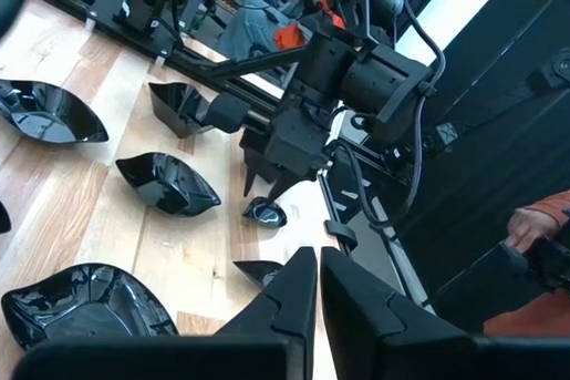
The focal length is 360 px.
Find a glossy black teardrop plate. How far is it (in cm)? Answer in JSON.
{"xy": [169, 184], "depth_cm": 36.7}
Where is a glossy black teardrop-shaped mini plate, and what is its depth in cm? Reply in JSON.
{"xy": [37, 105], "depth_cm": 34.5}
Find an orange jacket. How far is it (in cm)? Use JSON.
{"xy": [288, 38], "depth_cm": 194.0}
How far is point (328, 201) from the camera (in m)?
0.61
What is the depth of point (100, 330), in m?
0.24
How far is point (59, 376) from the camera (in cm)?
3.6
